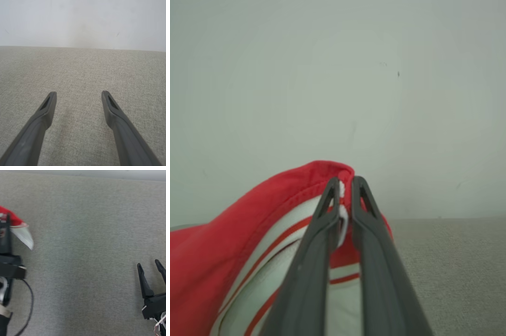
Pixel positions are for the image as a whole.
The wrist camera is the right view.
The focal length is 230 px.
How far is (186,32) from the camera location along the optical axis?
41.4cm

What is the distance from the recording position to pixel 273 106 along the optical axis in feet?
1.51

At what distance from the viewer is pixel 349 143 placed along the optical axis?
489 millimetres

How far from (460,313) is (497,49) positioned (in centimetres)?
48.6

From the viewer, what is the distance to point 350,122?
0.47 meters

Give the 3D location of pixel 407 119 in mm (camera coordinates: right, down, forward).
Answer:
(146, -101, 477)

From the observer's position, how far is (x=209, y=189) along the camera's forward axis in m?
0.52

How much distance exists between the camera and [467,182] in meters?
0.53

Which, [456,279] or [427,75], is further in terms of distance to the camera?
[427,75]

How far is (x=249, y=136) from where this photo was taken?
1.568 feet

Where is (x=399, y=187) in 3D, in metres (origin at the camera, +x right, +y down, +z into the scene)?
(0.141, 0.045, 0.528)

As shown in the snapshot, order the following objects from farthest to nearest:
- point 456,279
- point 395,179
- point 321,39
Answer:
point 395,179 → point 321,39 → point 456,279

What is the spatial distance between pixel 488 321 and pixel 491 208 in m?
0.43

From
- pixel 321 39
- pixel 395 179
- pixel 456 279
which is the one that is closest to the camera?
pixel 456 279

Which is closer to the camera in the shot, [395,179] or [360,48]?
[360,48]

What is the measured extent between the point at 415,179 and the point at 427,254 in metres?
0.25

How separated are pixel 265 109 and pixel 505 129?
0.52 metres

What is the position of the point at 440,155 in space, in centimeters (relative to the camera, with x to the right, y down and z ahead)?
(22.6, -2.8, 50.4)

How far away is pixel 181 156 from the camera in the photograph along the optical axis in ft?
1.60

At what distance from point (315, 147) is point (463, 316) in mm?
373

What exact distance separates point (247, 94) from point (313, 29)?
181mm

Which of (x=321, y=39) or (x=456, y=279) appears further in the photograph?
(x=321, y=39)

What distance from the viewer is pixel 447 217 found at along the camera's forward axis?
559mm
